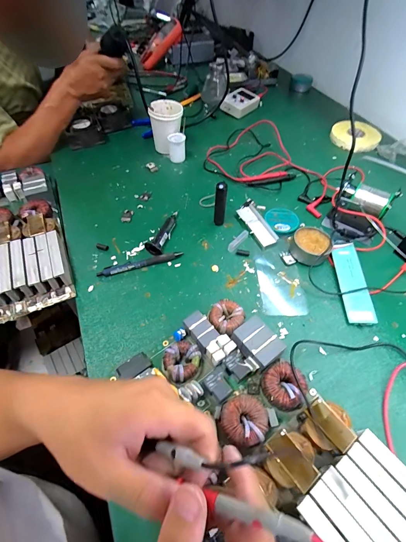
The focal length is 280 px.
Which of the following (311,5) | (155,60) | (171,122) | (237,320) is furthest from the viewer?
(155,60)

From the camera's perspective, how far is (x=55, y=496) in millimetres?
345

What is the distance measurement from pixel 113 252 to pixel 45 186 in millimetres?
194

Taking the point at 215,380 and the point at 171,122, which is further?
the point at 171,122

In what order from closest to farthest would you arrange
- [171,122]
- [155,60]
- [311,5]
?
[171,122]
[311,5]
[155,60]

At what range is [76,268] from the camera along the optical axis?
46.2 centimetres

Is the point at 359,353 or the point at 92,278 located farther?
the point at 92,278

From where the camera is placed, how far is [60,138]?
64.6 centimetres

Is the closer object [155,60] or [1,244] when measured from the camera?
[1,244]

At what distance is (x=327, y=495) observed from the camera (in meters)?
0.268

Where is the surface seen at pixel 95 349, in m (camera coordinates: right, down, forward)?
(-0.145, 0.105, 0.383)

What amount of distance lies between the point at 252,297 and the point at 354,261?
0.184 metres

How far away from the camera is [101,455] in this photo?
181 mm

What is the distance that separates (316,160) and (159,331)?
0.536 m

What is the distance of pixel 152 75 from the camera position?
0.968 metres

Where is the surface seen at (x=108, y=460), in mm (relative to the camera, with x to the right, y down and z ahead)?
(-60, 120, 180)

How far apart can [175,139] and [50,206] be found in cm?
28.7

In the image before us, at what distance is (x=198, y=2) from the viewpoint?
1.169 m

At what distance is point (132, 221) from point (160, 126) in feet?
0.810

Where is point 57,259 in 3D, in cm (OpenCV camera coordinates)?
(-22.1, -1.8, 43.1)

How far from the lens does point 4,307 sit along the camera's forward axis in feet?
1.316

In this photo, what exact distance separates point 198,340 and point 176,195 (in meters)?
0.317

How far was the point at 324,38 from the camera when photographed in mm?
897
